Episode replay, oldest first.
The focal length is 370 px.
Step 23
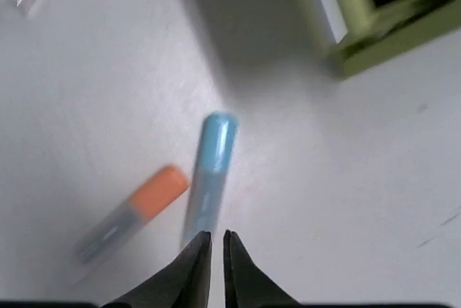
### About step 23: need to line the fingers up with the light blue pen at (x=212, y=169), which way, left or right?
left

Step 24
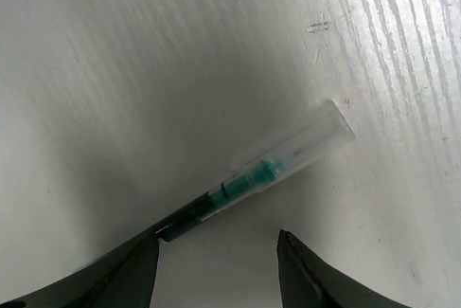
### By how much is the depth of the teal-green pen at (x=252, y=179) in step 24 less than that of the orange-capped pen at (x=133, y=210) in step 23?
0.141 meters

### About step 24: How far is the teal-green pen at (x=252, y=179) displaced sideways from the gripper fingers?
right by 0.013 meters

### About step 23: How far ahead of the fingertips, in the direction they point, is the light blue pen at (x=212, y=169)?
roughly 0.117 meters

